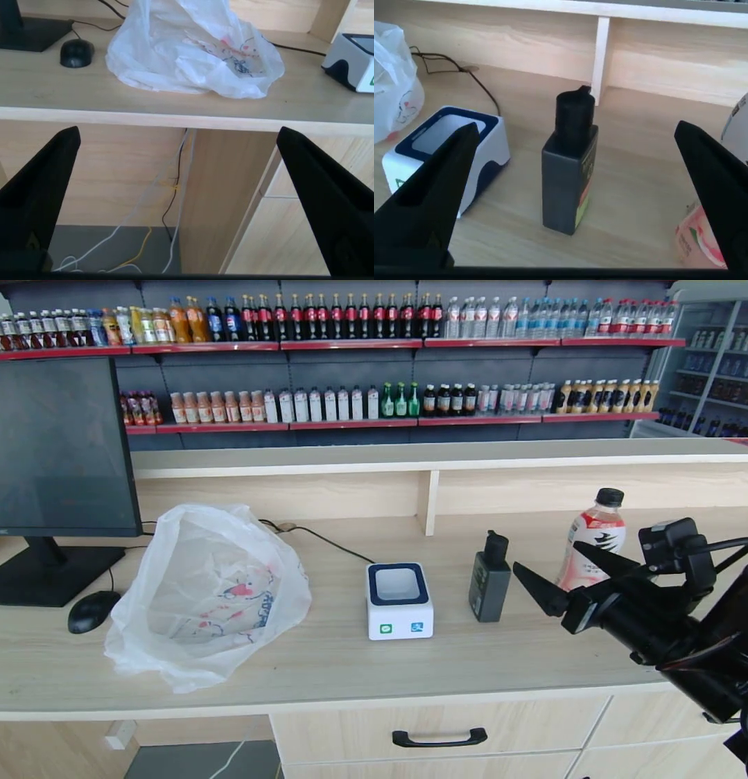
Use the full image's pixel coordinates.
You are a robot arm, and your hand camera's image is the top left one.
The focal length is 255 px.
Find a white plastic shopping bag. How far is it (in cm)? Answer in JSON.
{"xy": [185, 47], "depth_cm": 30.4}
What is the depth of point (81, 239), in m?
1.150
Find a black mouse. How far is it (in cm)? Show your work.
Pixel: (76, 53)
Opposite edges: (61, 53), (94, 53)
Size in pixels = 94 − 61 = 33 px
Actual size ≈ 5.3 cm
Distance from the camera = focal length × actual size ÷ size in pixels = 255 × 5.3 ÷ 33 = 41.0 cm
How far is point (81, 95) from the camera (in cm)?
34.1
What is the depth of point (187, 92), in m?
0.357
